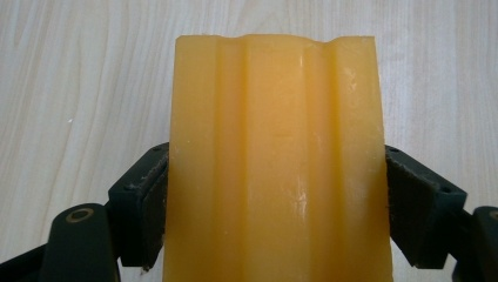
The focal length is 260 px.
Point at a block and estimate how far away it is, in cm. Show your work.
Position in the image: (276, 159)
Edge pixels: (169, 158), (384, 158)
Apparent span = 384 - 169 = 215 px
True span: about 6.5 cm
Distance = focal length * true span / apparent span = 260 * 6.5 / 215 = 7.9 cm
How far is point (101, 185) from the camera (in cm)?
17.0
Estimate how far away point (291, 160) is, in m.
0.075
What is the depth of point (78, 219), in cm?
6.5
